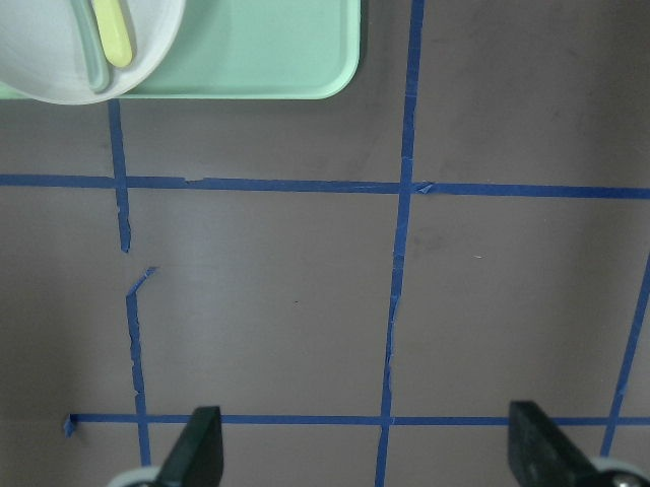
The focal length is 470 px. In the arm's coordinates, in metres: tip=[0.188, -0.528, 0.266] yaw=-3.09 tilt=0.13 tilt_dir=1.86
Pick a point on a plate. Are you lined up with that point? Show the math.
Plate: at (42, 56)
Spot straight below the gripper: (333, 242)
Offset right in the image ≈ -0.226 m
Offset up in the image ≈ 0.160 m
Image right, in the arm's axes = (cos(yaw), sin(yaw)) = (cos(-3.09), sin(-3.09)) = (-0.999, -0.052)
Image up, in the arm's axes = (-sin(yaw), cos(yaw)) = (0.052, -0.999)
Move = offset right * image right + offset up * image up = -0.226 * (-0.999, -0.052) + 0.160 * (0.052, -0.999) = (0.234, -0.148) m
Target = tip + move = (0.188, -0.528) + (0.234, -0.148) = (0.422, -0.676) m
Distance to move = sqrt(0.234^2 + (-0.148)^2) = 0.277 m
Lined up (within 0.02 m)? 0.277 >= 0.02, so no
